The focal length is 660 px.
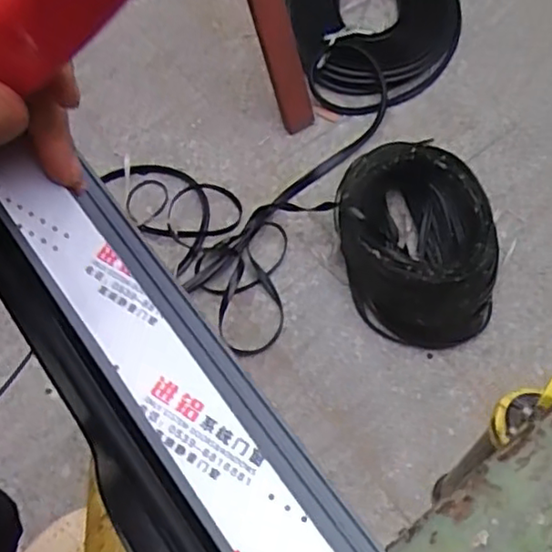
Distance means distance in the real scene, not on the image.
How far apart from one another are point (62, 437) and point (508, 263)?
1.042 meters

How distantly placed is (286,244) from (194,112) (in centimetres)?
45.7

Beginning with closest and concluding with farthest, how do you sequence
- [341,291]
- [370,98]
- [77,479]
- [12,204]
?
[12,204] < [77,479] < [341,291] < [370,98]

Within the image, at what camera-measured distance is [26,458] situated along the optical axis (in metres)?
1.367

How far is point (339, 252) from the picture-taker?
59.28 inches

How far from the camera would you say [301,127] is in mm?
1734

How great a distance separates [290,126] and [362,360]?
691 millimetres

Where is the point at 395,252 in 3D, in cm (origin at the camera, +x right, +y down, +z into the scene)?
(25.2, -4.9, 137.8)

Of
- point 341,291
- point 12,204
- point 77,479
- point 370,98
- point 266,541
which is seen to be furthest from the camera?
point 370,98

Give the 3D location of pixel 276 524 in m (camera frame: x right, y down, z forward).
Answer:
(0.000, 0.080, 0.212)

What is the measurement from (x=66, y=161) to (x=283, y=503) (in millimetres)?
156

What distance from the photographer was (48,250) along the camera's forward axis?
0.847 feet

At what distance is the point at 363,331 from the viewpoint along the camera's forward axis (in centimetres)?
145.5

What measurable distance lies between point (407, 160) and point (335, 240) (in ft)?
0.787

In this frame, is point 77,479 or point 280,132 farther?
point 280,132

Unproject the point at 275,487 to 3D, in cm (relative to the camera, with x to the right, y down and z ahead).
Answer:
(0.0, 6.9, 21.6)

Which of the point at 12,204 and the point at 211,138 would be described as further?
the point at 211,138

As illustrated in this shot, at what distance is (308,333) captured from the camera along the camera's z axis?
57.52 inches

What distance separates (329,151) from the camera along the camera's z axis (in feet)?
5.401

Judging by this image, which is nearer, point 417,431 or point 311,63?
point 417,431

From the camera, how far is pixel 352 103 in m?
1.692

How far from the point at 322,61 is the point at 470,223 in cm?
61.3

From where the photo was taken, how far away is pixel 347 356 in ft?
4.732
